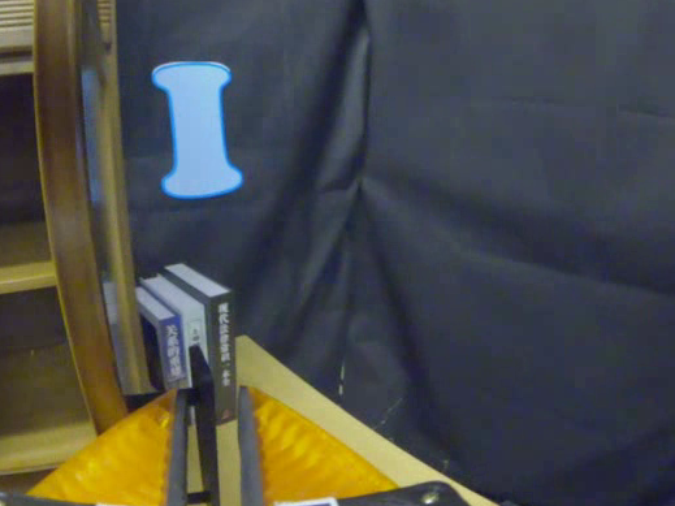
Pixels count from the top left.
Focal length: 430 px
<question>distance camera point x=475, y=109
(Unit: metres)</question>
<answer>0.804 metres</answer>
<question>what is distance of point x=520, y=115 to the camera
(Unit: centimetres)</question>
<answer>74.1 centimetres</answer>
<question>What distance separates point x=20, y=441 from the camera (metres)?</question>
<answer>0.355 metres</answer>
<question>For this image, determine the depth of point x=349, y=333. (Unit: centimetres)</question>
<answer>123.5 centimetres</answer>
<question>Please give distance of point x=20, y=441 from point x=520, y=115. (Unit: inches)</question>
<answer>40.0 inches</answer>
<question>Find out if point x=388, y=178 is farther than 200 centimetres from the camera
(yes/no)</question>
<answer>No</answer>
